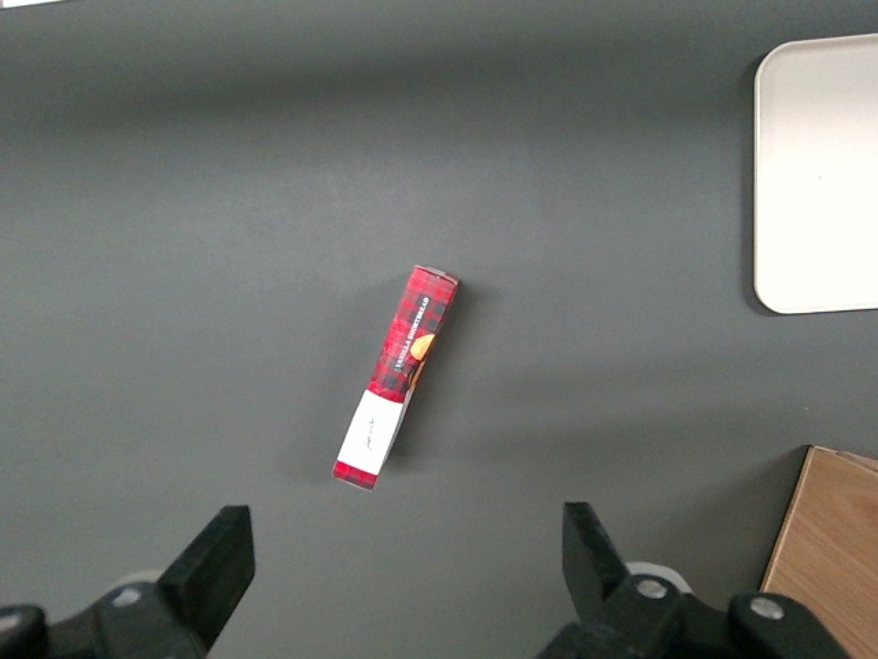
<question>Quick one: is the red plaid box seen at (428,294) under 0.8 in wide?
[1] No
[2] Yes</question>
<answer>1</answer>
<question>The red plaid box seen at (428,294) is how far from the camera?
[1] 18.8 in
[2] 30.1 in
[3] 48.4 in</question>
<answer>1</answer>
